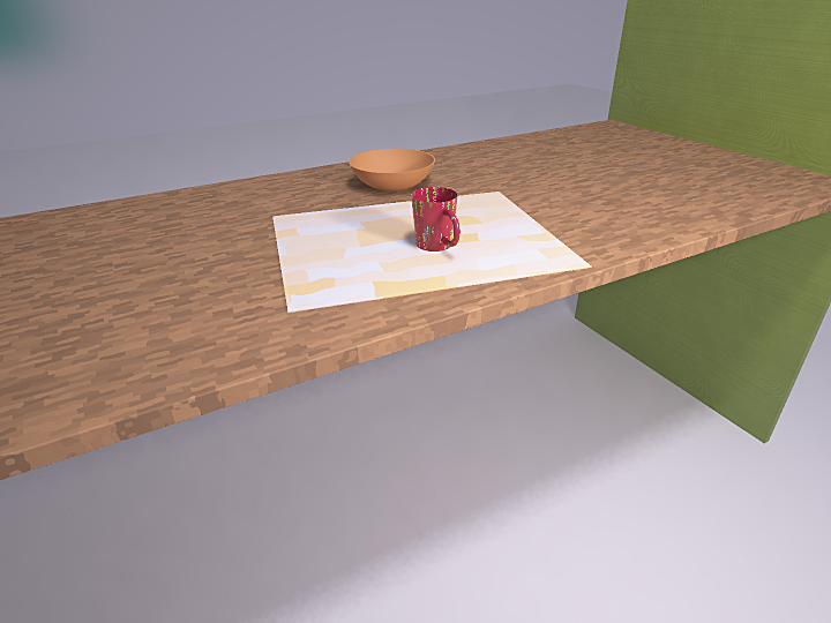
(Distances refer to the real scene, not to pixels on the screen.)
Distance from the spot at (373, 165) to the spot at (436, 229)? 42.0 cm
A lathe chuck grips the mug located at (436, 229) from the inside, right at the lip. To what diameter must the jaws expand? 7.2 cm
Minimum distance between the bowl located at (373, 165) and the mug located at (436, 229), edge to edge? 19.3 cm
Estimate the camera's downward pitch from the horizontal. 32 deg
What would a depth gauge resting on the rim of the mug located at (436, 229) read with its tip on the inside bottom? 8.2 cm
